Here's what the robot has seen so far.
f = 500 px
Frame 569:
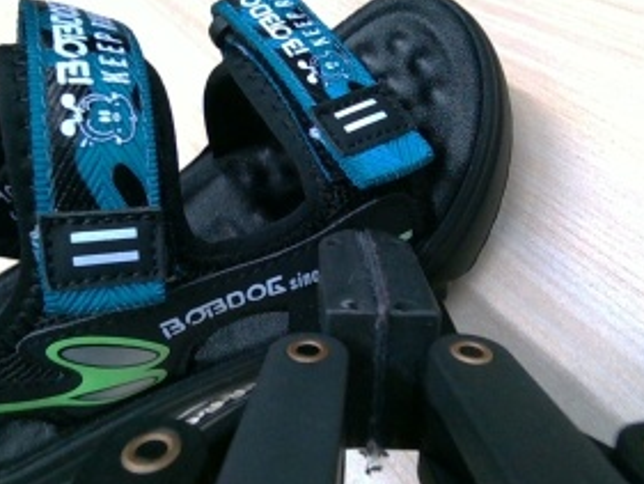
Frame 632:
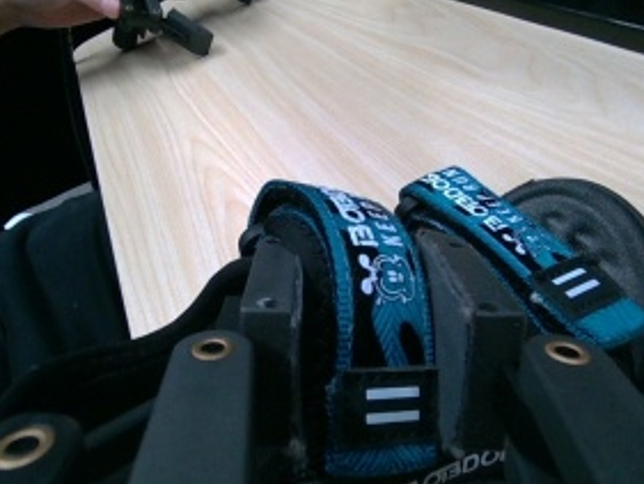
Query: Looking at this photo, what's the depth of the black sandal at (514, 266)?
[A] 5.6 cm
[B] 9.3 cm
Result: [B]
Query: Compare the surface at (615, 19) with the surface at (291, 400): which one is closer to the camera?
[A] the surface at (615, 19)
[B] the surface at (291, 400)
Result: [B]
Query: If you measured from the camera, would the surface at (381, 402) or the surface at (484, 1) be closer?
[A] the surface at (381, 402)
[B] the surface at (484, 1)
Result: [A]
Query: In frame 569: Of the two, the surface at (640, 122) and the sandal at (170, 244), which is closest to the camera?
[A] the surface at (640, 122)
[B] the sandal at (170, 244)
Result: [B]
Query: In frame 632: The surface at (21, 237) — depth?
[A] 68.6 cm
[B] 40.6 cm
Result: [B]
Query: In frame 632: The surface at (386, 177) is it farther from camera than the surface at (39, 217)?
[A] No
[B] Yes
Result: [A]
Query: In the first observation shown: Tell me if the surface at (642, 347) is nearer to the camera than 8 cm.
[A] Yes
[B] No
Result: [B]
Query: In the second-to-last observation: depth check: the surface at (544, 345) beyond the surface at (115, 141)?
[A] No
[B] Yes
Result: [B]
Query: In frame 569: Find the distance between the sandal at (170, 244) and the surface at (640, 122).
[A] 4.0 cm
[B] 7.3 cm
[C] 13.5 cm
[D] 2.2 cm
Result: [C]
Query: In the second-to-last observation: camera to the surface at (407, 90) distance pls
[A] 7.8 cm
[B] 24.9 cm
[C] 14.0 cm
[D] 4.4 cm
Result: [C]
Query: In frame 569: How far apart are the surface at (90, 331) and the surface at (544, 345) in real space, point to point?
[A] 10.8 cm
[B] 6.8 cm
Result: [A]
